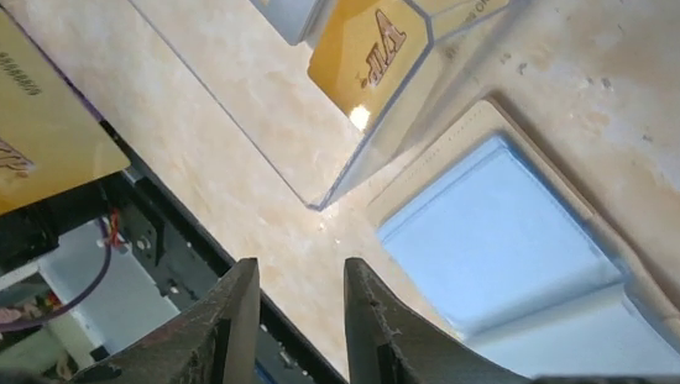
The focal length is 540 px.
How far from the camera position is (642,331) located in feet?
0.626

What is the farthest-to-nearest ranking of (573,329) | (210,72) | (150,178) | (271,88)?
(150,178) → (210,72) → (271,88) → (573,329)

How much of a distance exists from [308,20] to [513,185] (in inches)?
4.54

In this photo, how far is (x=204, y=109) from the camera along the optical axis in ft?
1.145

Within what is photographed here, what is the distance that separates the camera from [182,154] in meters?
0.399

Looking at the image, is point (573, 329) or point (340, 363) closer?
point (573, 329)

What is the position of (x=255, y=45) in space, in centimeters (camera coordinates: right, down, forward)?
(-4.6, -7.9, 28.4)

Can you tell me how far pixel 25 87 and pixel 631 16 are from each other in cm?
16.6

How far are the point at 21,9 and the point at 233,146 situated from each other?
0.311 metres

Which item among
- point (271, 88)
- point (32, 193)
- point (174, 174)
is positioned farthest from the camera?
point (174, 174)

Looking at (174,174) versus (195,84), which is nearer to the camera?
(195,84)

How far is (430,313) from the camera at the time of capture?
284mm

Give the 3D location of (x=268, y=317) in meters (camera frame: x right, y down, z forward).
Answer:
(-0.058, 0.101, 0.427)

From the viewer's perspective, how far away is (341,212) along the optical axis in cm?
29.9

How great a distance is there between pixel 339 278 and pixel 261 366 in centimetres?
18.5

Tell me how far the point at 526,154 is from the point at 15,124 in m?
0.166

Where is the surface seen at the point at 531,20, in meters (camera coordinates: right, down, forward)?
(0.064, -0.058, 0.182)

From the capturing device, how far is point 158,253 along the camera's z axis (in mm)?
503

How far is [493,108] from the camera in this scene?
0.665 feet

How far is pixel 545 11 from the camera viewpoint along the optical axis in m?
0.178

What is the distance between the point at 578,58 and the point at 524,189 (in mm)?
50

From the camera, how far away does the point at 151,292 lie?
1.889 ft

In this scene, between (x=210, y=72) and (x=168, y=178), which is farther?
(x=168, y=178)
